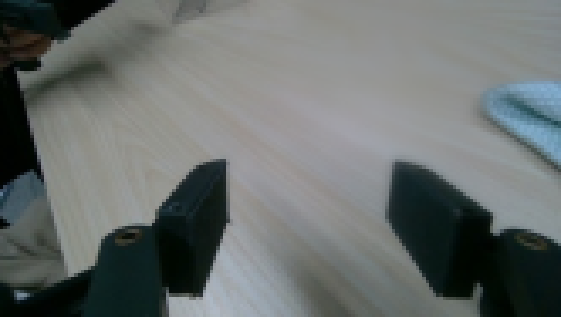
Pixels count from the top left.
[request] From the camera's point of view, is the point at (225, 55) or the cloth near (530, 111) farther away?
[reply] the point at (225, 55)
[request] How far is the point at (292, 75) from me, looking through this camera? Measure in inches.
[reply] 8.3 inches
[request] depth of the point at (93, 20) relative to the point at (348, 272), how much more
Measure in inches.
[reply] 14.1 inches
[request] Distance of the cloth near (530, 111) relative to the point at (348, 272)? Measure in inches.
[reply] 4.2 inches
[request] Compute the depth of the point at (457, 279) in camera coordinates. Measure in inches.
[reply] 2.6 inches
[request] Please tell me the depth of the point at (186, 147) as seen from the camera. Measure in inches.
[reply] 7.8 inches
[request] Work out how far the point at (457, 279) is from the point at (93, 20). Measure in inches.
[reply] 23.6 inches
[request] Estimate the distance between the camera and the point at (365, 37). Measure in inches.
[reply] 8.3 inches
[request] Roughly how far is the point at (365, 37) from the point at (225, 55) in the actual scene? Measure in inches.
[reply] 4.8 inches
